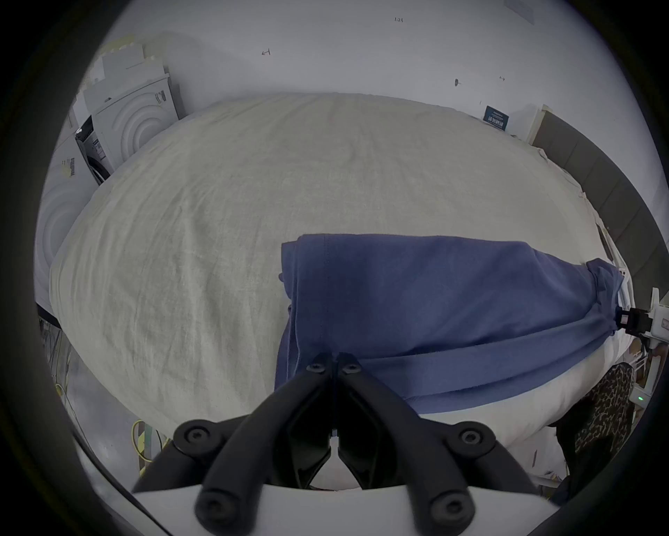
The depth of the spot at pixel (402,231) is 18.2 cm.
Seen from the camera, of the spot at pixel (352,143) and the spot at pixel (185,325) the further one is the spot at pixel (352,143).
The spot at pixel (402,231) and the spot at pixel (352,143) sit about 19.8 cm from each other.
The spot at pixel (385,204) has a depth from the camera of 20.2 cm.
